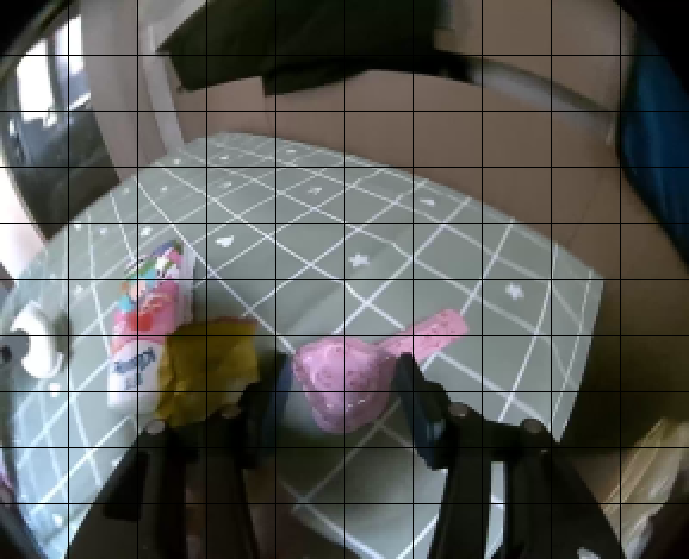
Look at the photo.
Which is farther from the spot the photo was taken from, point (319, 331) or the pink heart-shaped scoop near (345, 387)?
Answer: point (319, 331)
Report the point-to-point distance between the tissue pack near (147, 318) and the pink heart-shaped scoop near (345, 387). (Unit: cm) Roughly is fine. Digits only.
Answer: 11
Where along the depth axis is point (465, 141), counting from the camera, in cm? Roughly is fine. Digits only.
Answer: 20
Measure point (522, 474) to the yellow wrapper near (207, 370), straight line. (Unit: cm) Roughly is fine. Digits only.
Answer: 12
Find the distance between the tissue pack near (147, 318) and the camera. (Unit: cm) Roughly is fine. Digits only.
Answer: 11
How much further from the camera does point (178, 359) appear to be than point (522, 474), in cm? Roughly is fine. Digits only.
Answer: 5
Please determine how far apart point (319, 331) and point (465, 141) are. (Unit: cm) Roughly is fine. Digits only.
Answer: 21
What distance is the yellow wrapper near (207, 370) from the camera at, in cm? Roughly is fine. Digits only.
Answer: 10
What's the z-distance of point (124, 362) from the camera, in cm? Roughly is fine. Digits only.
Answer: 10
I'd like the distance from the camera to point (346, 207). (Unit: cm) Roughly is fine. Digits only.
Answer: 21
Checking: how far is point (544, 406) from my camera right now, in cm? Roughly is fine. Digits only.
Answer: 11
